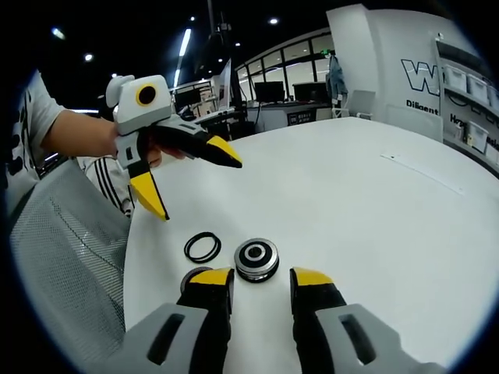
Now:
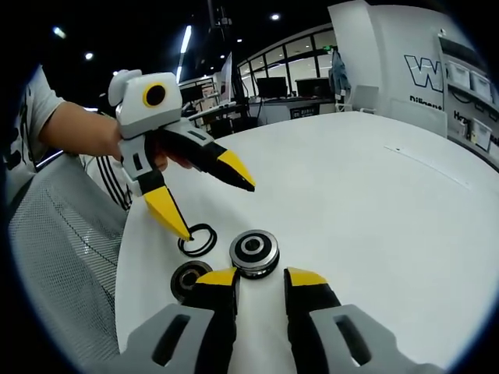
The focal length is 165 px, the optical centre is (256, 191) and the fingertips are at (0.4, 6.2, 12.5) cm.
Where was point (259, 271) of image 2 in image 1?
[261, 275]
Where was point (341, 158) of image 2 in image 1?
[337, 167]
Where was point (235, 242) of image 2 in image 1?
[239, 250]
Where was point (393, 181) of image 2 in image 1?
[387, 189]
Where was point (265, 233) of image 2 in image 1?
[266, 241]
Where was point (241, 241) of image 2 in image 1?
[244, 248]
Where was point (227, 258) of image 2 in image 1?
[231, 263]
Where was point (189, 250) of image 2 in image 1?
[195, 257]
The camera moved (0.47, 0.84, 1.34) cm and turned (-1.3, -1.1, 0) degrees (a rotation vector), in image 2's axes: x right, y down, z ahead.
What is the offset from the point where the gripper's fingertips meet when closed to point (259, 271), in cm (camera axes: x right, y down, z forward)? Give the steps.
Same point in image 1: (261, 275)
Lens distortion: small
Without the rotation = (261, 275) rotated by (1.3, 1.1, 0) degrees = (264, 270)
Parallax in x = 264 - 259 = 5 px, too small to triangulate
Depth ≈ 12.0 cm
Right of the camera ≈ 0.2 cm
Down from the camera ≈ 6.3 cm
Offset = (right, down, depth) - fingertips = (0.2, 6.3, 12.0) - (0.4, 6.2, 12.5) = (-0.2, 0.1, -0.5) cm
Between the fingers? yes
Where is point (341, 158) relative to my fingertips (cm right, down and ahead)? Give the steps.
Same point in image 1: (337, 167)
Lens distortion: too large to triangulate
Depth ≈ 28.5 cm
Right of the camera ≈ 16.4 cm
Down from the camera ≈ -6.3 cm
Offset = (right, down, depth) - fingertips = (16.4, -6.3, 28.5) - (0.4, 6.2, 12.5) = (16.0, -12.5, 16.0) cm
Between the fingers? no
